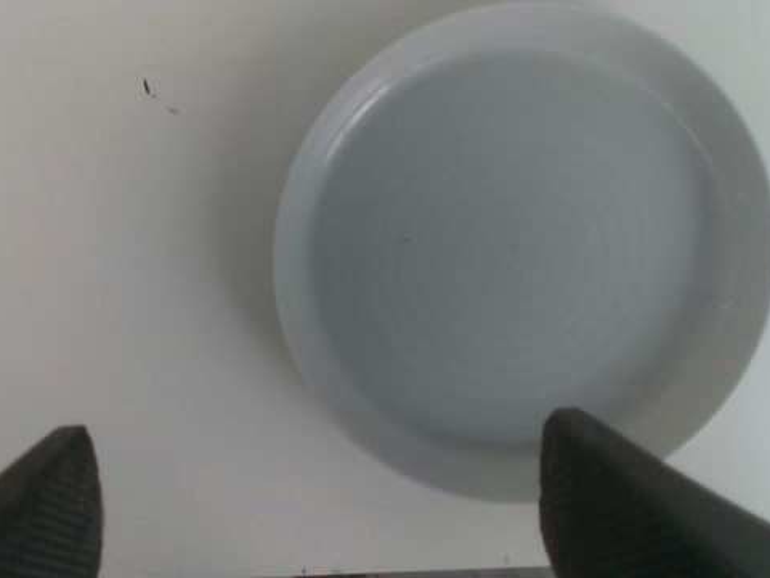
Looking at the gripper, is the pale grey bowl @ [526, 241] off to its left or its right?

right

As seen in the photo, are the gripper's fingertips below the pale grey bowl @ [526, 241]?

yes

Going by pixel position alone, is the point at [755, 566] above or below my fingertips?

below

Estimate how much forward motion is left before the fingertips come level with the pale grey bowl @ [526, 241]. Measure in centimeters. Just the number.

15.8

